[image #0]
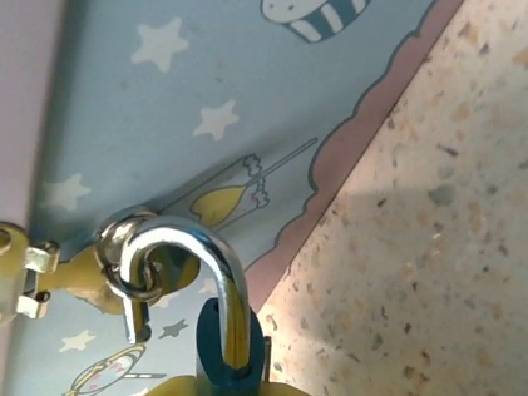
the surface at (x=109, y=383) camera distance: 110 millimetres.
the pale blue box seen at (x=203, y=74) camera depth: 65 millimetres.
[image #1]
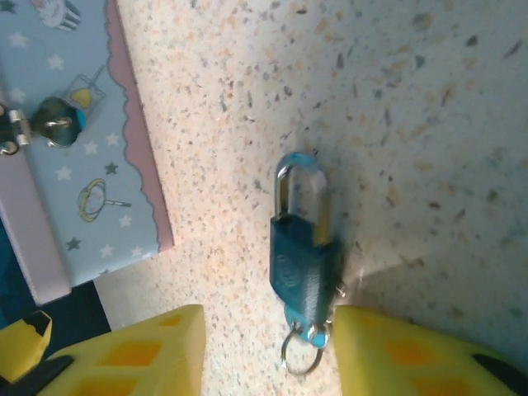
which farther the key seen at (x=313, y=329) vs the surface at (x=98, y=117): The surface at (x=98, y=117).
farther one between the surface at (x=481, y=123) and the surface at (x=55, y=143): The surface at (x=55, y=143).
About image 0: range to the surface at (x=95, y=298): 82 millimetres.
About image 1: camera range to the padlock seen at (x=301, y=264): 89 millimetres.
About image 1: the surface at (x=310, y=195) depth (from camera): 94 millimetres.
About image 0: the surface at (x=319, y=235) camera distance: 105 millimetres.
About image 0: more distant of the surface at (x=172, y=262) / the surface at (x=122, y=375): The surface at (x=122, y=375).
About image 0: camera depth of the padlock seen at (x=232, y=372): 74 millimetres.
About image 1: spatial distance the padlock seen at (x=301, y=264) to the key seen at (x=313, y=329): 22 millimetres.
